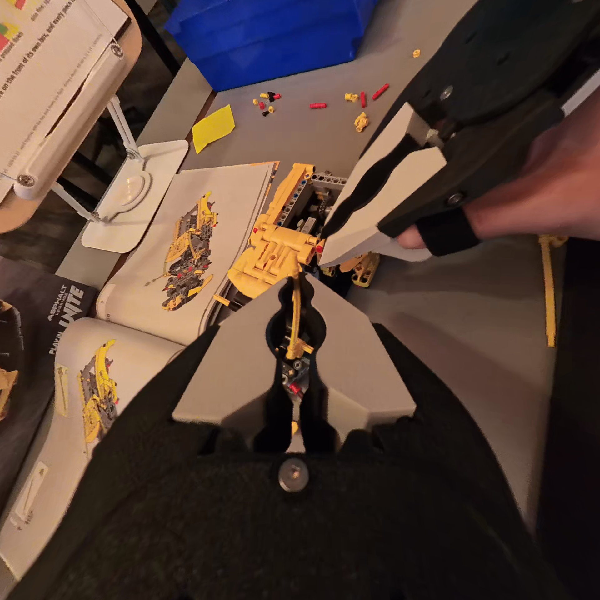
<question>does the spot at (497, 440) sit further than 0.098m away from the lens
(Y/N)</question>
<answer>Y</answer>
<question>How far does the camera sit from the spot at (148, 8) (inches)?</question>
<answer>About 120.8in</answer>
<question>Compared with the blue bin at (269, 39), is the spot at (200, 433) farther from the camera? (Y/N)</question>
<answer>N</answer>
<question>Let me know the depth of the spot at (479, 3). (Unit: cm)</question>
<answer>About 11.1cm</answer>
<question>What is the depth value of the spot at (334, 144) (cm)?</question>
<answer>About 30.8cm</answer>
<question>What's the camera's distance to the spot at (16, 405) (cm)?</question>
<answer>About 30.3cm</answer>
